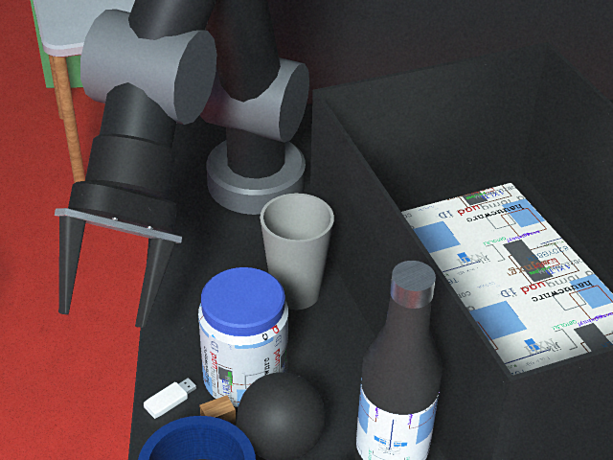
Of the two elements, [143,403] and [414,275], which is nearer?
[414,275]

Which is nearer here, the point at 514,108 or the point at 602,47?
the point at 514,108

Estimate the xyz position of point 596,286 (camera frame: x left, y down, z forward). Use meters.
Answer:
(-0.267, 0.052, 0.938)

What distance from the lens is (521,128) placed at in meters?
1.108

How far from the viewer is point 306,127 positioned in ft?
3.980

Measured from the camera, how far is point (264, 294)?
85.7 cm

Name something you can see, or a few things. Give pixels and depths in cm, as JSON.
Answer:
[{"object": "USB stick", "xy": [169, 398], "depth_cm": 89.9}, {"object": "cup", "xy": [297, 255], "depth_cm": 93.2}]

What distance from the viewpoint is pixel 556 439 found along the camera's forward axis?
0.791m

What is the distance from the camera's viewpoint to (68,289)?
827mm

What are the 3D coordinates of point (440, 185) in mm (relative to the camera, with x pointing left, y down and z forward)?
(-147, -49, 1119)

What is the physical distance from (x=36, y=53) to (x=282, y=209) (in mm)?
2248

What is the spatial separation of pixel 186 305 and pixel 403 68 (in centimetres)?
50.4

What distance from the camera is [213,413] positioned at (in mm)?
871

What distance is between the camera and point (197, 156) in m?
1.168

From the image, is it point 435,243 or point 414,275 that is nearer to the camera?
point 414,275

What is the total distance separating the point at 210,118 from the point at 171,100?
0.656ft

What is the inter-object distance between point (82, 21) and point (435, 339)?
5.475 feet

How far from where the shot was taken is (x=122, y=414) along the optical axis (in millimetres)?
2044
